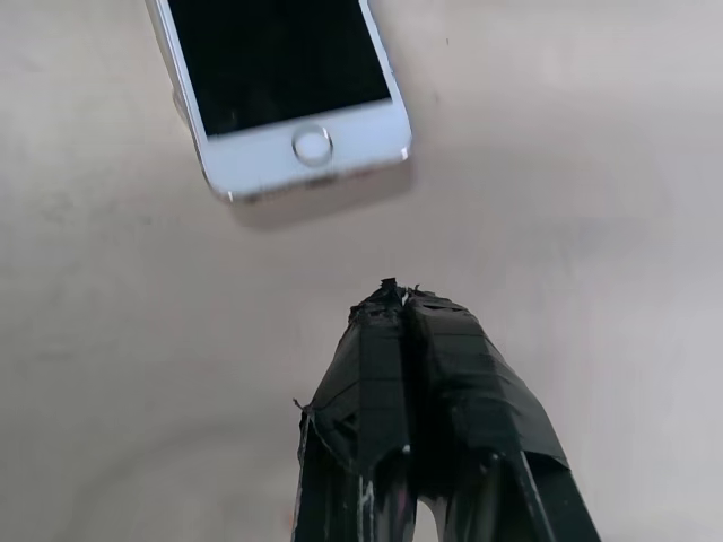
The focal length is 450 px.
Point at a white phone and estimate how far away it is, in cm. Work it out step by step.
Pixel: (285, 84)
Endpoints: (183, 102), (385, 54)
Size in the image = √((385 - 183)² + (102 - 54)²) = 208 px
Actual size ≈ 5.9 cm
Distance from the camera = focal length × actual size / size in the image = 450 × 5.9 / 208 = 12.8 cm
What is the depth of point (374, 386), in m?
0.06
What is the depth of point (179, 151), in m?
0.12
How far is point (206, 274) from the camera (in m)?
0.12
